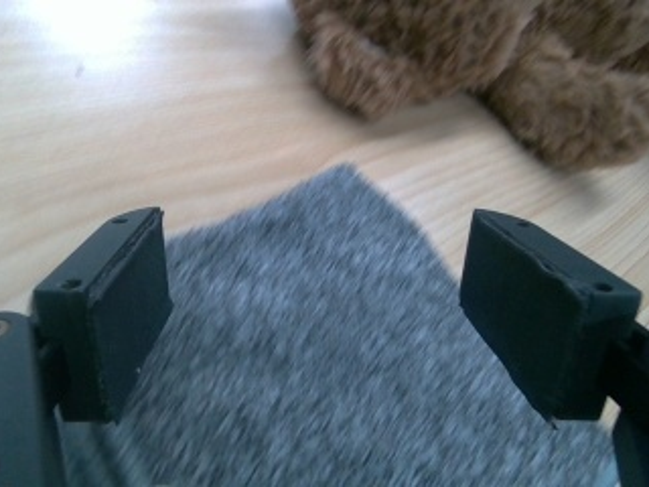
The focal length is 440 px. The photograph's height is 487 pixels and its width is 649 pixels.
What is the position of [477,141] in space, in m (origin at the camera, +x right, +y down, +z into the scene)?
(0.087, -0.059, 0.260)

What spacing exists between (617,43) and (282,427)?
285 mm

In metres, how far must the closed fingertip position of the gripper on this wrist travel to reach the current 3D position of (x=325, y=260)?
0.054

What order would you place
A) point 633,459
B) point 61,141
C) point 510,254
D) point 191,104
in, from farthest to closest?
point 191,104 > point 61,141 > point 510,254 > point 633,459

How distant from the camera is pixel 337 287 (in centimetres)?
15.6

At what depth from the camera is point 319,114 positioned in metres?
0.226

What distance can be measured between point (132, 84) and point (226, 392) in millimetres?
148

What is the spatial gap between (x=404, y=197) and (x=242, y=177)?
0.078 meters

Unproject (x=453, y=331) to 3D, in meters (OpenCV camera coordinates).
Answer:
(0.046, 0.032, 0.161)

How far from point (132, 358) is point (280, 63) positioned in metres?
0.198

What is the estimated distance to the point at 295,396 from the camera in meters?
0.130

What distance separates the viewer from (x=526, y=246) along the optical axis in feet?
0.297

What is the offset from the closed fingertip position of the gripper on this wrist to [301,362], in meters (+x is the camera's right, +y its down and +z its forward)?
(-0.003, 0.041, 0.029)

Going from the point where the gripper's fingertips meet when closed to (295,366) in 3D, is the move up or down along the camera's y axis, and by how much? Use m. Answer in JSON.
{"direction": "down", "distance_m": 0.042}

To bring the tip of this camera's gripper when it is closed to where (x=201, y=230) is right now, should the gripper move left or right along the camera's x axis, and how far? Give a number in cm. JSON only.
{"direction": "left", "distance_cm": 3.7}

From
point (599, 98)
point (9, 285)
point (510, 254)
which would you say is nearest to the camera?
point (510, 254)

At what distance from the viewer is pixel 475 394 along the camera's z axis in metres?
0.152

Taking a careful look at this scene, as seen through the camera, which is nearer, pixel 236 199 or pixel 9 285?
pixel 9 285

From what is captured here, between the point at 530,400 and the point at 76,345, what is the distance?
84 mm

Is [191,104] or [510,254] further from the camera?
[191,104]

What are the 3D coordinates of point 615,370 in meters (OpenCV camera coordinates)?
(0.048, 0.021, 0.077)

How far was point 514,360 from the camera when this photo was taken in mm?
93

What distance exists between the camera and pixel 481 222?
0.105 meters

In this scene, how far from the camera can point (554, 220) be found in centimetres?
24.3

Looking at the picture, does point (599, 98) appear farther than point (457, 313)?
Yes

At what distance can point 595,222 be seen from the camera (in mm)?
254

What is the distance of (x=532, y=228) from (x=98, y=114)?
0.555 ft
